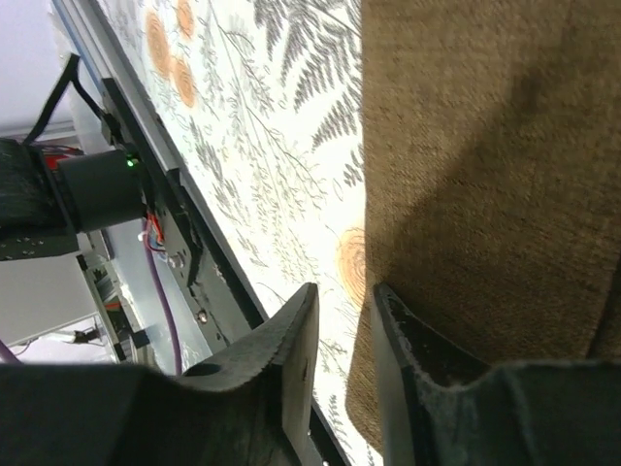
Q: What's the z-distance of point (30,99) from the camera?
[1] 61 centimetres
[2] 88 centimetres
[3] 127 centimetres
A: [1] 61 centimetres
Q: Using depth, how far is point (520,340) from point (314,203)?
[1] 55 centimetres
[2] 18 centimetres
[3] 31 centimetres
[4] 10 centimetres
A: [4] 10 centimetres
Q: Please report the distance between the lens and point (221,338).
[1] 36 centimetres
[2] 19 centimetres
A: [1] 36 centimetres
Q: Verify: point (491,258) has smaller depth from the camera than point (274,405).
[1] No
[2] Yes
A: [1] No
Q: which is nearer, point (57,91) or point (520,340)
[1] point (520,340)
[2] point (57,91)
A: [1] point (520,340)
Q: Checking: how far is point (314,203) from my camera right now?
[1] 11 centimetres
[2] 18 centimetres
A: [2] 18 centimetres
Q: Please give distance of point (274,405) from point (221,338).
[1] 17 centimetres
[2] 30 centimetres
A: [2] 30 centimetres
